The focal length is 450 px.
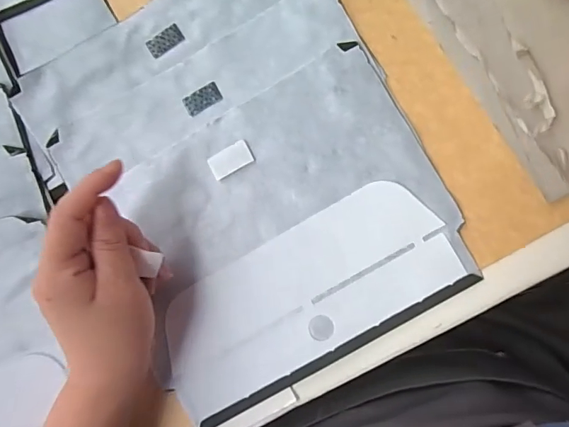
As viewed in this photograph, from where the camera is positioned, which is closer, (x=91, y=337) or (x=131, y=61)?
(x=91, y=337)

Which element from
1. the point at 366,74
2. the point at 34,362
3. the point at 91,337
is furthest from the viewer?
the point at 34,362

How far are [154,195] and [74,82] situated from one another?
0.111 metres

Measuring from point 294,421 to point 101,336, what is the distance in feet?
0.511

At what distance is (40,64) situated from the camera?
0.376 meters

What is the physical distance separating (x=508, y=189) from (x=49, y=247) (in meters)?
0.296

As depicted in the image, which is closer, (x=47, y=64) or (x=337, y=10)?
(x=337, y=10)

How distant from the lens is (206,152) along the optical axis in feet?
1.147

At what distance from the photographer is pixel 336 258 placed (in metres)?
0.330

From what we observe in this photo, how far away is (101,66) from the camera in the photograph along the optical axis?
0.367 m

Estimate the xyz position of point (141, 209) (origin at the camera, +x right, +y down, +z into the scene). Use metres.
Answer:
(-0.109, -0.004, 0.361)

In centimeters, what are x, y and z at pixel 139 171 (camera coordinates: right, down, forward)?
(-11.2, -3.3, 36.2)

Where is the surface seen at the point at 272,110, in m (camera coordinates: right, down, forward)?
(-0.008, -0.078, 0.340)

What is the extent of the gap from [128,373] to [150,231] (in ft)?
0.338

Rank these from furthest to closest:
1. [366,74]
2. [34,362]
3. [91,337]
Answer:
1. [34,362]
2. [366,74]
3. [91,337]

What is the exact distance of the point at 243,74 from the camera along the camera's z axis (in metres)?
0.348

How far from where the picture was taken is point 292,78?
338mm

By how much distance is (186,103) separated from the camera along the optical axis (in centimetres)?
35.4

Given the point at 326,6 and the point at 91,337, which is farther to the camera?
the point at 326,6

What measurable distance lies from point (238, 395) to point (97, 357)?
105mm

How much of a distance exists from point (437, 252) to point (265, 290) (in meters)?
0.127

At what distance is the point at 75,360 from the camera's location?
0.292 meters

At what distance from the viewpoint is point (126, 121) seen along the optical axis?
0.363m
